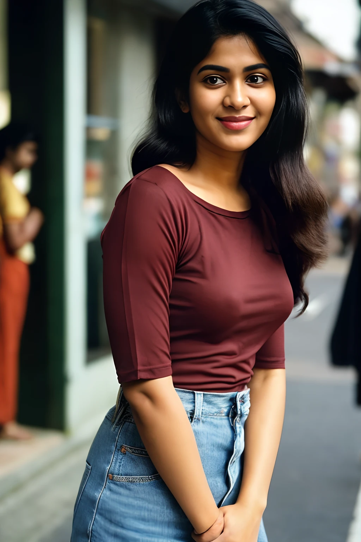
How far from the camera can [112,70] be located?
5.11 meters

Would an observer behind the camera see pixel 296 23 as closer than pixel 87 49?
No

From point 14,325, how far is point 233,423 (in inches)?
116

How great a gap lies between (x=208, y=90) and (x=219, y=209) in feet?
0.82

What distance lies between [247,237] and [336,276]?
49.0 feet

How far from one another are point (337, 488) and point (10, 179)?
274 cm

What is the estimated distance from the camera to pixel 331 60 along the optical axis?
14.2m

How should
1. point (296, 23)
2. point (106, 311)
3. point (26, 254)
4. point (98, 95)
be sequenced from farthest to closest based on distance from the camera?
1. point (296, 23)
2. point (98, 95)
3. point (26, 254)
4. point (106, 311)

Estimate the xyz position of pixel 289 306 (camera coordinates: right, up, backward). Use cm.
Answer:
(25, -8, -152)

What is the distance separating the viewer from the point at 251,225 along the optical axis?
1.50 m

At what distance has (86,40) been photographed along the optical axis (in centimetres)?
447

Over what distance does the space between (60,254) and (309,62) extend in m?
10.5

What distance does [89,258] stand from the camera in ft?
16.5

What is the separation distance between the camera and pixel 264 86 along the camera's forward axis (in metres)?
1.43

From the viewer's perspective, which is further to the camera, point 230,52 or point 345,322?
point 345,322

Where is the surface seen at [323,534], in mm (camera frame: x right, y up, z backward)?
(731, -1351, -3398)

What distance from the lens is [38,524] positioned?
3.38m

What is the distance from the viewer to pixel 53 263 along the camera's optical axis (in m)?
4.30

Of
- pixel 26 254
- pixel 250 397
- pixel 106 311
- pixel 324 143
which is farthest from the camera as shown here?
pixel 324 143

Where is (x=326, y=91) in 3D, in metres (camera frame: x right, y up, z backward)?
(4.30, 5.28, -19.53)

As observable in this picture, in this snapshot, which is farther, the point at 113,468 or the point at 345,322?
the point at 345,322

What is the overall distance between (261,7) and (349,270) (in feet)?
10.6

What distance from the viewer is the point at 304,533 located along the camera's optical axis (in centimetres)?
341
